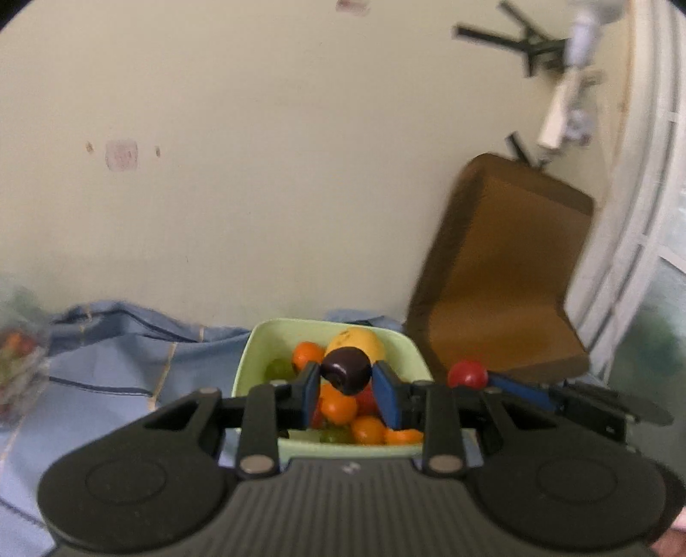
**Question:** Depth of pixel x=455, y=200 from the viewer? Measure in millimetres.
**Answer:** It's 340 millimetres away.

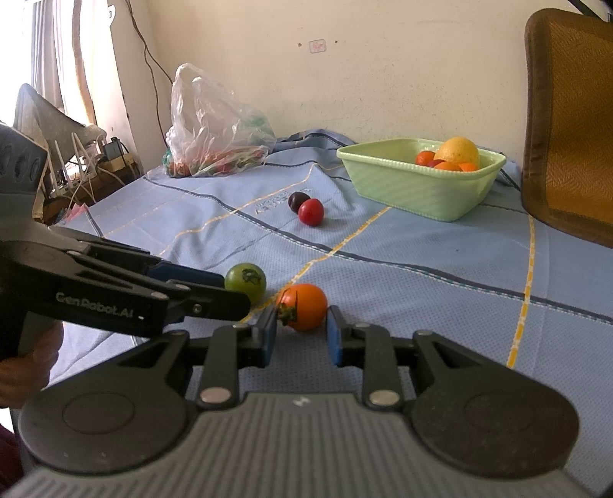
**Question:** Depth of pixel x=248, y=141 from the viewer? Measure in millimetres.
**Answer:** It's 522 millimetres away.

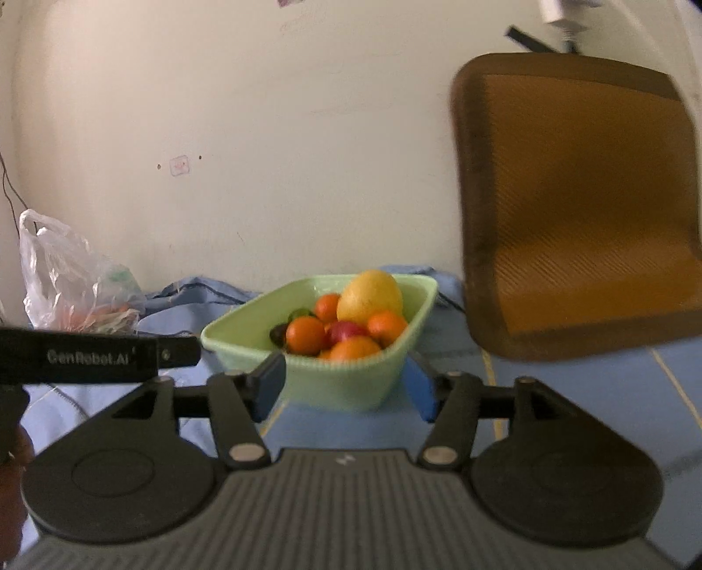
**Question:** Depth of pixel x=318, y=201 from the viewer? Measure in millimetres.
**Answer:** It's 373 millimetres away.

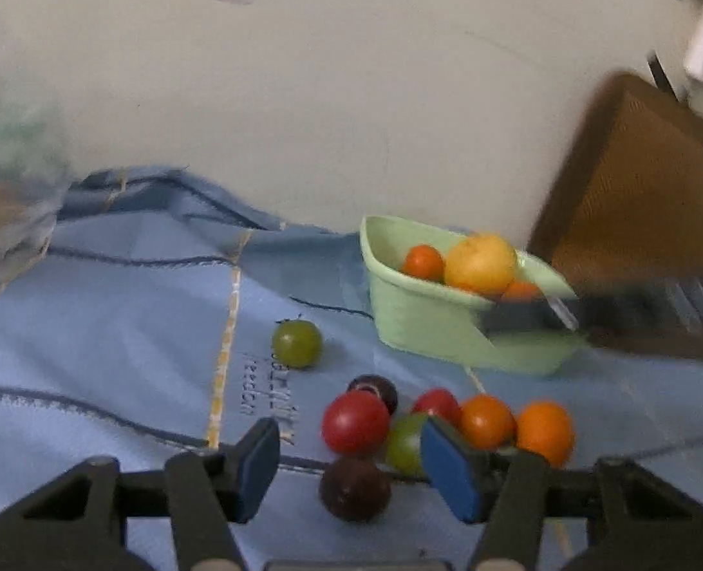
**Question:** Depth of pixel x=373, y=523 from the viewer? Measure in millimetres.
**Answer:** It's 177 millimetres away.

